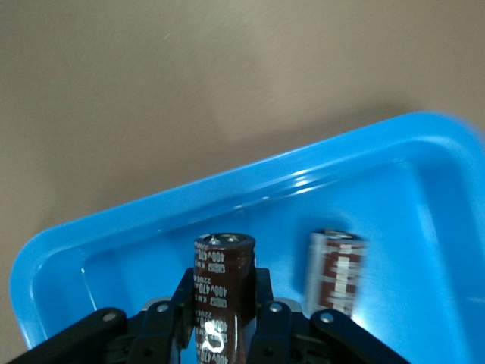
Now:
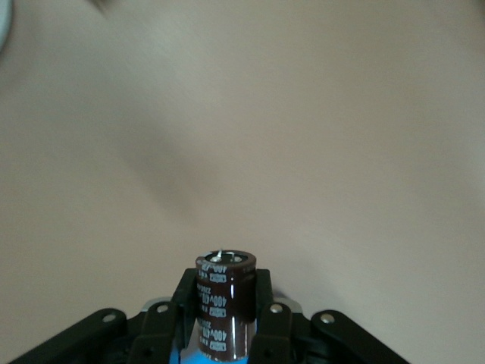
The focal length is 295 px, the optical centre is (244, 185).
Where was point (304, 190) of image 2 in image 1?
out of view
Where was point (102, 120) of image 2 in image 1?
out of view
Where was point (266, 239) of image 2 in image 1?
[439, 23]
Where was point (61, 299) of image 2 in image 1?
[75, 33]
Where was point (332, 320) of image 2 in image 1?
on the gripper
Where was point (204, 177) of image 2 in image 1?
out of view
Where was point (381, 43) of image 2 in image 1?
out of view
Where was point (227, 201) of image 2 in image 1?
out of view
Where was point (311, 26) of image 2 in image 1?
out of view
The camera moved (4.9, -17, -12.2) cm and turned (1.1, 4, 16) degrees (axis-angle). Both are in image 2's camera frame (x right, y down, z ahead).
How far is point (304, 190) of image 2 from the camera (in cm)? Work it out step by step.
In image 1: out of view, so can't triangulate
Estimated depth: about 29.7 cm
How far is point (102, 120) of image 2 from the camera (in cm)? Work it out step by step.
In image 1: out of view, so can't triangulate
Estimated depth: about 28.5 cm
